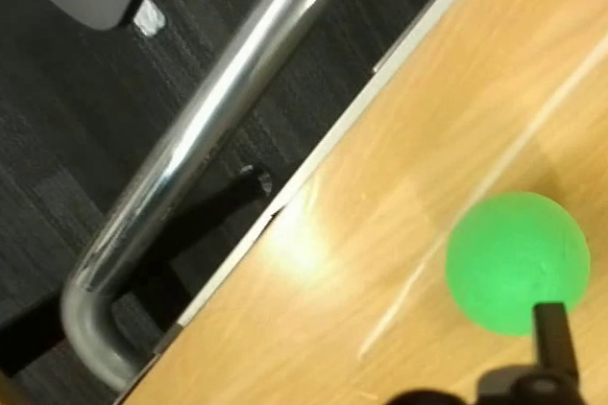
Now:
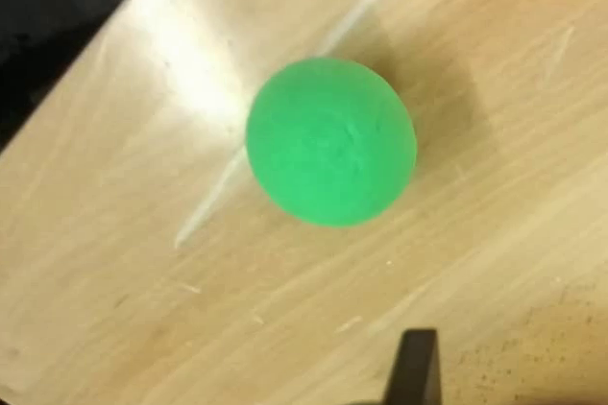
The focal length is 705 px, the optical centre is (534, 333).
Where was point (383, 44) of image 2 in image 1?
[545, 163]
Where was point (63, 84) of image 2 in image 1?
[272, 224]
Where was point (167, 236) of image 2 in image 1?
[352, 349]
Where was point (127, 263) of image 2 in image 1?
[314, 378]
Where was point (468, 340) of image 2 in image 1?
out of view
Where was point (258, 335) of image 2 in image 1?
out of view
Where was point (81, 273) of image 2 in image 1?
[273, 391]
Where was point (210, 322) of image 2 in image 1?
out of view
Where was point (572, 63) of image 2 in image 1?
out of view
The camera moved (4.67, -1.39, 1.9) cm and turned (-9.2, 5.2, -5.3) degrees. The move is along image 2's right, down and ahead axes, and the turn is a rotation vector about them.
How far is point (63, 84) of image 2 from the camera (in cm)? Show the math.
In image 1: (272, 224)
Lens distortion: small
Corrected for the turn = (272, 224) rotated by (9.2, -5.2, 5.3) degrees = (201, 68)
Shift in x = 201 - 63 = 138 px
Pixels from centre = 201 - 534 = -333 px
Depth = (focal length × move right - pixels from centre × move ahead) / shift = (705 × 4.67 - (-333) × 1.9) / 138 = (3292.35 - (-632.7)) / 138 = 3925.05 / 138 = 28.4 cm
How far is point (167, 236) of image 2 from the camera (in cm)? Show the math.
In image 1: (352, 349)
Lens distortion: small
Corrected for the turn = (352, 349) rotated by (9.2, -5.2, 5.3) degrees = (284, 213)
Shift in x = 284 - 167 = 117 px
Pixels from centre = 284 - 534 = -250 px
Depth = (focal length × move right - pixels from centre × move ahead) / shift = (705 × 4.67 - (-250) × 1.9) / 117 = (3292.35 - (-475)) / 117 = 3767.35 / 117 = 32.2 cm
